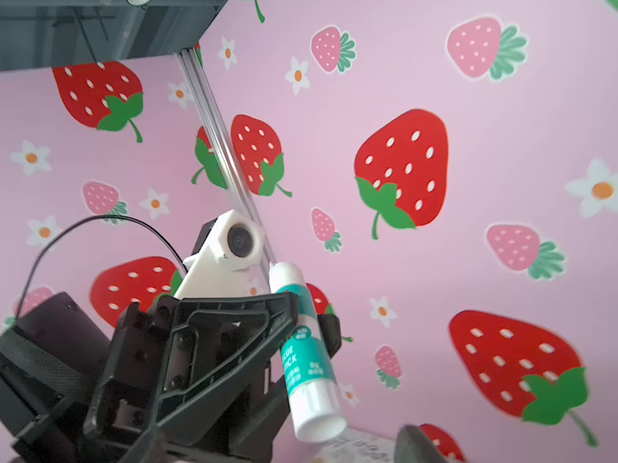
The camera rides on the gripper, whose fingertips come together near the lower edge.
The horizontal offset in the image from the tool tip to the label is 0.01 m right.
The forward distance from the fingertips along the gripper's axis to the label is 0.05 m.
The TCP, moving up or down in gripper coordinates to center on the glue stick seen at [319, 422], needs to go 0.02 m down.
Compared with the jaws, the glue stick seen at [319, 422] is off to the right.
